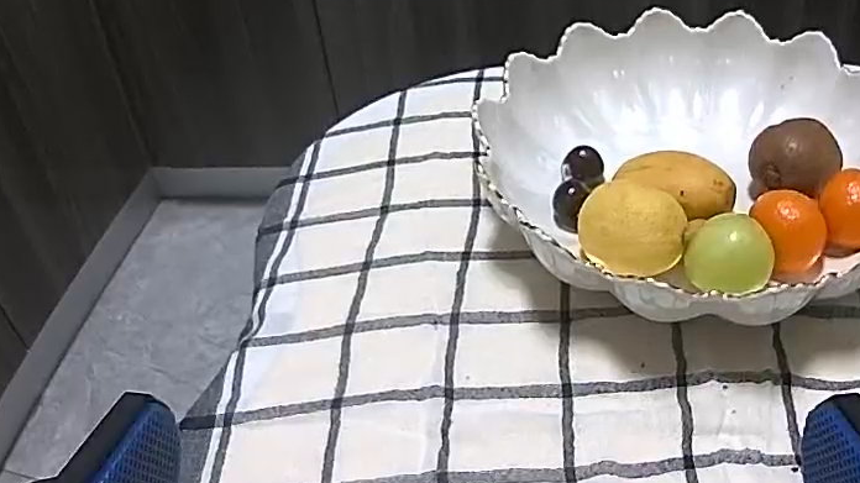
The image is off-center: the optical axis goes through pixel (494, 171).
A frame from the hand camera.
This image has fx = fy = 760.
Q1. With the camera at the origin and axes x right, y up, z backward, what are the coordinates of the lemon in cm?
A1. [7.5, -2.4, -39.7]

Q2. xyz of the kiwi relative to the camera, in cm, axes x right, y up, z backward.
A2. [18.5, 1.7, -43.5]

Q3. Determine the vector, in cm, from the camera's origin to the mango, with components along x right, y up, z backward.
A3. [11.2, 0.1, -44.0]

